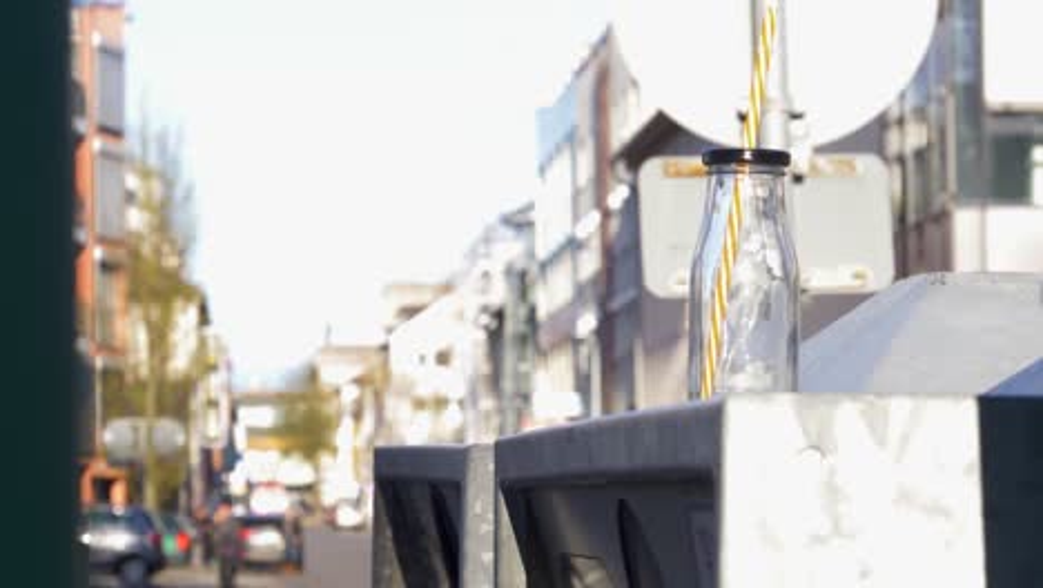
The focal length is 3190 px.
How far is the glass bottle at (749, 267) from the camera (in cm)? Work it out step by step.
Opposite edges: (743, 163), (743, 392)
True size ≈ 20.4 cm
Size in the image = 392 - 163 = 229 px
Distance from the camera = focal length × true size / size in the image = 3190 × 20.4 / 229 = 284.2 cm
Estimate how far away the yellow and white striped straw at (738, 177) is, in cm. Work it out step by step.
Opposite edges: (753, 0), (753, 389)
True size ≈ 36.4 cm
Size in the image = 389 - 0 = 389 px
Distance from the camera = focal length × true size / size in the image = 3190 × 36.4 / 389 = 298.5 cm
